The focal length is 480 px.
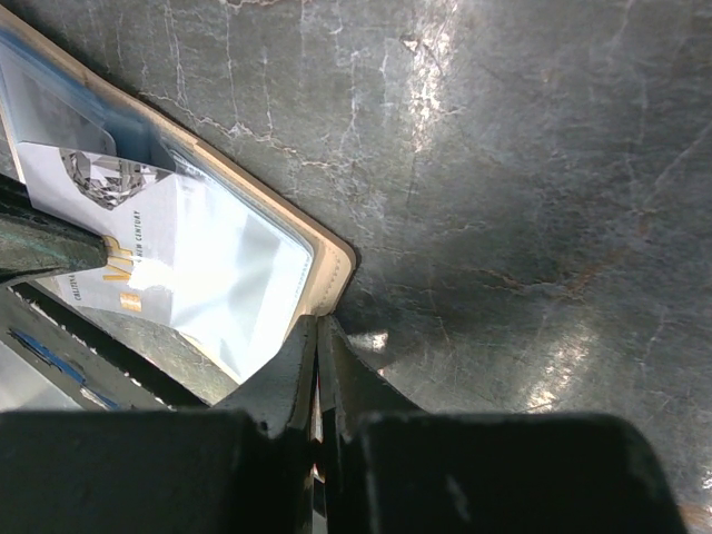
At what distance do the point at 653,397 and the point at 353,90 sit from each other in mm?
91

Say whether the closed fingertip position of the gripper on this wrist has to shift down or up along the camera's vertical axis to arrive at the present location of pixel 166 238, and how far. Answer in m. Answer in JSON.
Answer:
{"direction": "up", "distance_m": 0.027}

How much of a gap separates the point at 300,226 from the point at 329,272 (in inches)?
0.59

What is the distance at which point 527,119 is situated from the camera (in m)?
0.09

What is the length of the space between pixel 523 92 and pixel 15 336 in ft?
1.45

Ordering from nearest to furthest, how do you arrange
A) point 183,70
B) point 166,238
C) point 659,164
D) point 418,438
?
point 418,438 → point 659,164 → point 183,70 → point 166,238

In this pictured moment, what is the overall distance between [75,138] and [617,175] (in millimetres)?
166

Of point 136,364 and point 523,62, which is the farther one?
point 136,364

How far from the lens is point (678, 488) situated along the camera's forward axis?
115 mm

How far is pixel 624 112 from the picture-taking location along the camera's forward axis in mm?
80

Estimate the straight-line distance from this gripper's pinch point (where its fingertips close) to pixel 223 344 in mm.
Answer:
56

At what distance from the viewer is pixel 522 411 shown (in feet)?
0.42

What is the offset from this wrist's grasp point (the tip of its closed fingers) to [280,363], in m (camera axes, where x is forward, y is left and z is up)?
(-0.049, 0.004, -0.002)

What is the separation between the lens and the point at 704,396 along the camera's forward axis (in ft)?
0.33

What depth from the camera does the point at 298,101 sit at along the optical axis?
11.1 cm

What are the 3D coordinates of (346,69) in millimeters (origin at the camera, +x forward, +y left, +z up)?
(101, 2, 41)

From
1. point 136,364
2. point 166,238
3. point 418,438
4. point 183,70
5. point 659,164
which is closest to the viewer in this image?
point 418,438

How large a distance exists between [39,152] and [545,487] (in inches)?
6.07

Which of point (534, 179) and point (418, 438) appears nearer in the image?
point (418, 438)

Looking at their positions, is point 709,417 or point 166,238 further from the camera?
point 166,238

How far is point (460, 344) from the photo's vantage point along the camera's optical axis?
126 mm

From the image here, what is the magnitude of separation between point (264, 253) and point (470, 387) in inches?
2.76

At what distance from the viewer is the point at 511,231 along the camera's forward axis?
0.334 feet

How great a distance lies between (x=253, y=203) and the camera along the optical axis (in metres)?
0.14

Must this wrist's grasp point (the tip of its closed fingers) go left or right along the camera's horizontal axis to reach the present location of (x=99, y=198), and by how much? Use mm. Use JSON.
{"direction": "left", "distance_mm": 70}

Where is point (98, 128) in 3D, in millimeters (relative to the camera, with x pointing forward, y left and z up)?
(153, 85, 46)

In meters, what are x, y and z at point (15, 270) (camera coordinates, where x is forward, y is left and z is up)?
(0.155, 0.116, -0.001)
